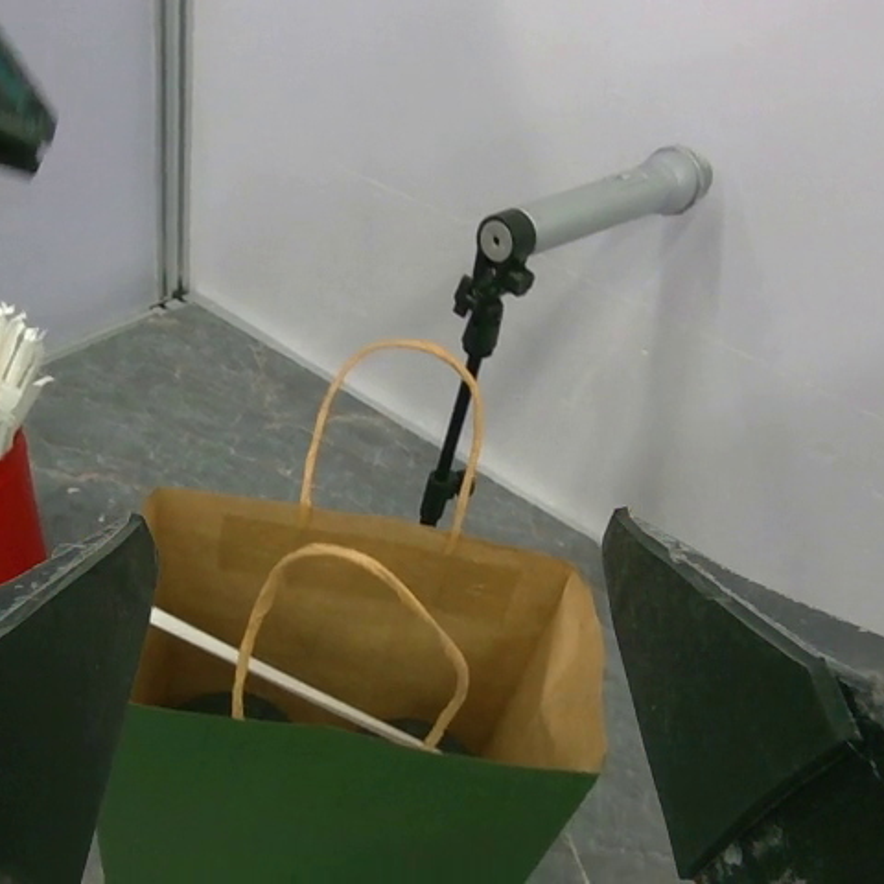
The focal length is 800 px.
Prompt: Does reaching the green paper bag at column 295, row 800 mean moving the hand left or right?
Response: Left

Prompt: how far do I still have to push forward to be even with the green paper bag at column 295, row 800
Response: 0.6 in

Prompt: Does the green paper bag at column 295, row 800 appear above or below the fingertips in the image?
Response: Below

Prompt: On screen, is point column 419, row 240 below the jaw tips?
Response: No

